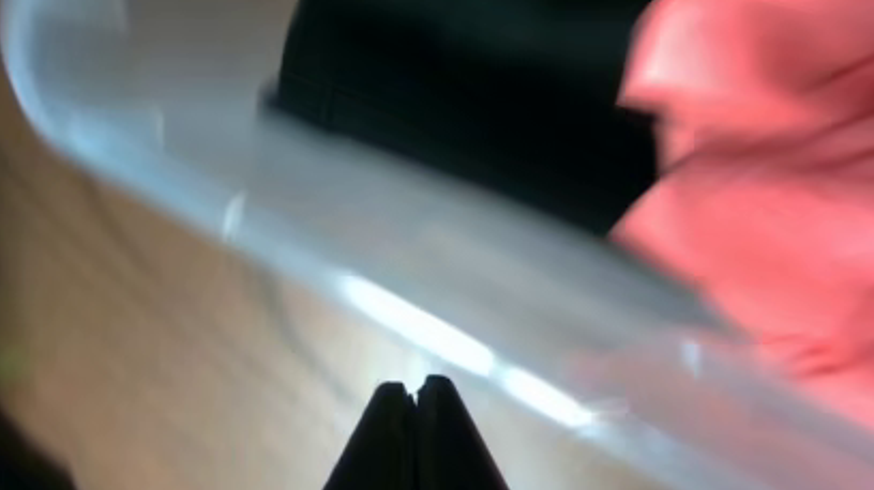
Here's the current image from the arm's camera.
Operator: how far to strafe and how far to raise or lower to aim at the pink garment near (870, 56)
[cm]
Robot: Right: 9.4cm, then up: 3.5cm
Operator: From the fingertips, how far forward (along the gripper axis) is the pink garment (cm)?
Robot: 6.8cm
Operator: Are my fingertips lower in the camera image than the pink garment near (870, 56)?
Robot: Yes
